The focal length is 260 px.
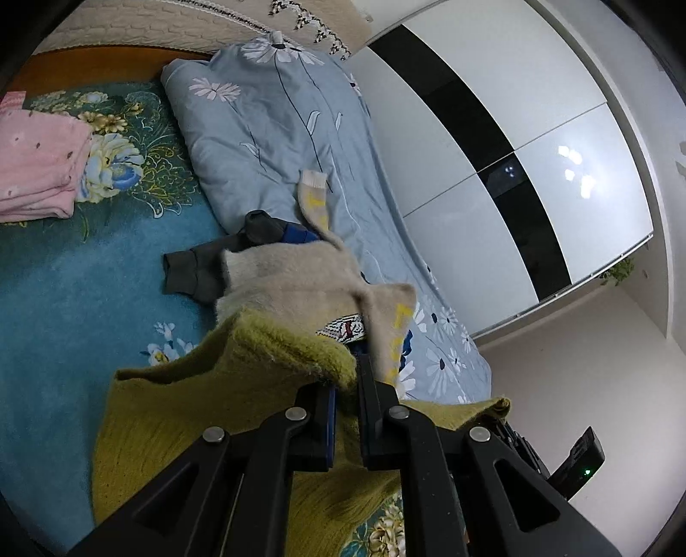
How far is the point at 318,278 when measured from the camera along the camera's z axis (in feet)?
1.43

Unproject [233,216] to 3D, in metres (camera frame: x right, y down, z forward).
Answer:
(-0.220, -0.163, 0.507)

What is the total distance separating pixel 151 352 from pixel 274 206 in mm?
417

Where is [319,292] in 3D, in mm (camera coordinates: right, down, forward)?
(-32, -4, 435)

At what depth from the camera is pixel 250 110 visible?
575 mm

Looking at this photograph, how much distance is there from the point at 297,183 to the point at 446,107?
113.2 cm

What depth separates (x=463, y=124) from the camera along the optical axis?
1137mm

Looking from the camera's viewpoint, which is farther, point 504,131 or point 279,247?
point 504,131

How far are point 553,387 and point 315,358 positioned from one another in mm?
2736

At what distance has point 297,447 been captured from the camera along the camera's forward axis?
64 millimetres

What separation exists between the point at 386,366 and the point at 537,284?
4.795ft

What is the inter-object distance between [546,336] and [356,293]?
286.3 centimetres

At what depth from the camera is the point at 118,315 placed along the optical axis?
291mm

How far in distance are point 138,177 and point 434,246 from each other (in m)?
1.51

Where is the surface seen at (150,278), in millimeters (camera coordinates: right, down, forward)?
(-309, -27, 355)

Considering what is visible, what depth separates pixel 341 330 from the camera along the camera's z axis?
1.473 ft

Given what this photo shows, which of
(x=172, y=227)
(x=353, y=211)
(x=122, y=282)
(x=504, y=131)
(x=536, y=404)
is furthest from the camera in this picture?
(x=536, y=404)

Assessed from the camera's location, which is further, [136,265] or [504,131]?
[504,131]

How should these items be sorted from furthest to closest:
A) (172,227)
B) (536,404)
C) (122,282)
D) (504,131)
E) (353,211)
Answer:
1. (536,404)
2. (504,131)
3. (353,211)
4. (172,227)
5. (122,282)

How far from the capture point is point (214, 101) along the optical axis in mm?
497

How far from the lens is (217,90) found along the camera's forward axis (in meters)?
0.51

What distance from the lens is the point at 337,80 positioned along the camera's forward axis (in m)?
0.72

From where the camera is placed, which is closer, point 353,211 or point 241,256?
point 241,256
